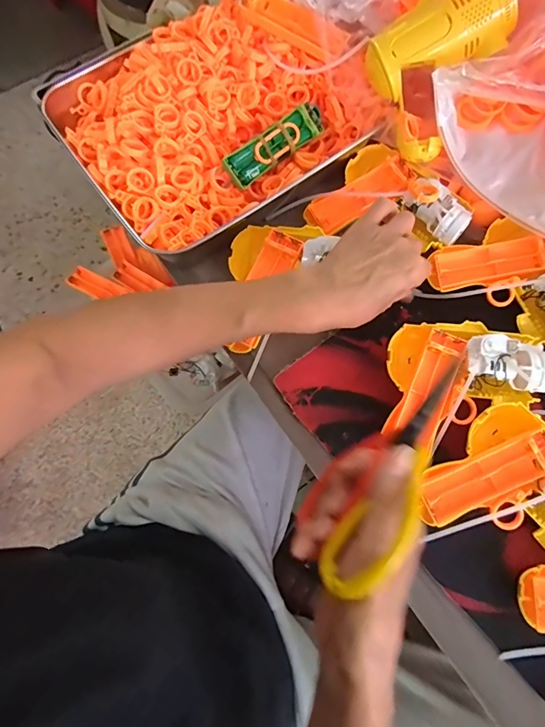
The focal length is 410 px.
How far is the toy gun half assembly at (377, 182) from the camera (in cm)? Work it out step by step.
Edges: (346, 167), (458, 241)
Real span ≈ 13.3 cm
Span in pixels = sqrt((458 - 346)^2 + (241 - 167)^2) = 134 px
Distance = focal length * real span / span in pixels = 410 * 13.3 / 134 = 40.7 cm
